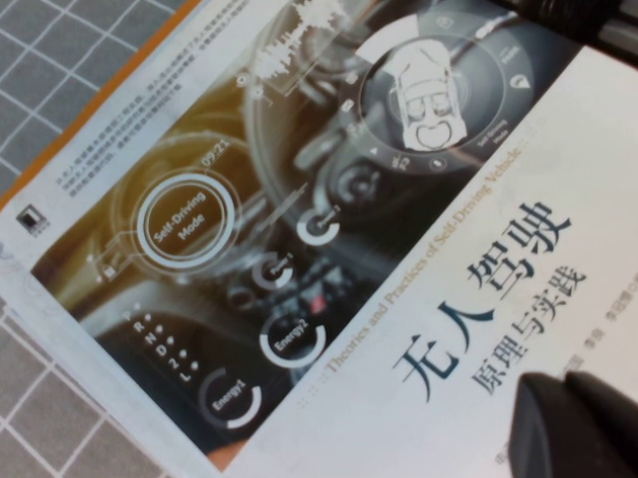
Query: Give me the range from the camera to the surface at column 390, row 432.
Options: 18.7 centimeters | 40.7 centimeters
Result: 18.7 centimeters
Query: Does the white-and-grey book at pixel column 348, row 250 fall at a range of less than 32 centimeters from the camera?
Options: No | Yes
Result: Yes
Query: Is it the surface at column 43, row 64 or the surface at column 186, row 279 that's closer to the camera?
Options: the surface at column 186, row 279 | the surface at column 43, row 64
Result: the surface at column 186, row 279
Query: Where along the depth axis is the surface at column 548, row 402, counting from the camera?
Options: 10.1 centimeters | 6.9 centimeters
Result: 10.1 centimeters
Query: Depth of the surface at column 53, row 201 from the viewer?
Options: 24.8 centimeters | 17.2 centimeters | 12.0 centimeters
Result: 24.8 centimeters
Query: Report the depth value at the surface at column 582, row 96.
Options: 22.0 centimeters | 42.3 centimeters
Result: 22.0 centimeters
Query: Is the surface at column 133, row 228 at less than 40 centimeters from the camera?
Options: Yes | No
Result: Yes
